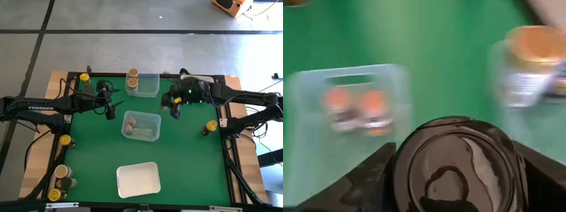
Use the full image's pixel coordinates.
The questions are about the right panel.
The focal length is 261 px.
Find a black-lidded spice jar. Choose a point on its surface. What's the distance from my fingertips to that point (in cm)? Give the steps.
Where the fingertips would meet: pixel (449, 154), depth ≈ 10.9 cm
Black-lidded spice jar: pixel (458, 184), depth ≈ 8.2 cm
Forward = object depth - fingertip depth = 8.2 - 10.9 = -2.7 cm
Right of the fingertips ≈ 0.0 cm
Down from the fingertips ≈ 0.5 cm
Distance = √(forward² + right² + down²) = √((-2.7)² + 0.0² + 0.5²) = 2.7 cm
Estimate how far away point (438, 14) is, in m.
0.497
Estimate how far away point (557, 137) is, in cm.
35.8
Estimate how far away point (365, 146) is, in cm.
35.3
